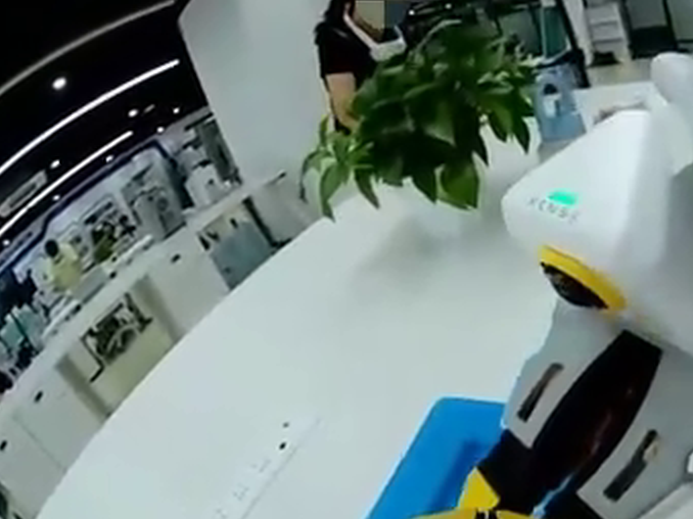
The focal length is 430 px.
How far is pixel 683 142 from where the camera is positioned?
0.078 metres

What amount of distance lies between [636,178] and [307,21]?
3.317 meters

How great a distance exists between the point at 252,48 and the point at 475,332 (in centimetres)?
301.8

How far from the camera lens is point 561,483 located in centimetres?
13.5

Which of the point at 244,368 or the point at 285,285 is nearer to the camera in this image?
the point at 244,368

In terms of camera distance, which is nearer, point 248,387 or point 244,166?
point 248,387

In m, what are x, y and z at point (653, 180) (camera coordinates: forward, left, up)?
(0.079, -0.068, 0.020)

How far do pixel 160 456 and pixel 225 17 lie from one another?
124.26 inches

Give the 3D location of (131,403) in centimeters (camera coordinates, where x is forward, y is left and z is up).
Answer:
(81.1, 48.4, -27.9)

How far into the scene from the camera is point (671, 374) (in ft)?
0.331

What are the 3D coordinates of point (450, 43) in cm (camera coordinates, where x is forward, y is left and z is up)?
(59.0, -13.5, 33.2)

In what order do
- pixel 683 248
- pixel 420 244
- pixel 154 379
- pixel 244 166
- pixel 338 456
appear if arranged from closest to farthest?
pixel 683 248 → pixel 338 456 → pixel 420 244 → pixel 154 379 → pixel 244 166

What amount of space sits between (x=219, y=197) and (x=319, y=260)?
2812mm

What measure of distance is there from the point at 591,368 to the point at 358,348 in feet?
1.468

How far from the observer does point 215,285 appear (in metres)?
2.741

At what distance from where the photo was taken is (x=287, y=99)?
9.842ft

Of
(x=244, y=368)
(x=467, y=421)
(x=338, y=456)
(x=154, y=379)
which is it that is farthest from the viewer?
(x=154, y=379)

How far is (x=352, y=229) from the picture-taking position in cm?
100.5

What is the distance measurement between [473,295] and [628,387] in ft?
1.374

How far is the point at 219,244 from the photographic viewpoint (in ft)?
12.554

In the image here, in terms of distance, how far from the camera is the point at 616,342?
0.125 metres

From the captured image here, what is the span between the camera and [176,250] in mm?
2597

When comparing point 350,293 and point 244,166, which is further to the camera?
point 244,166
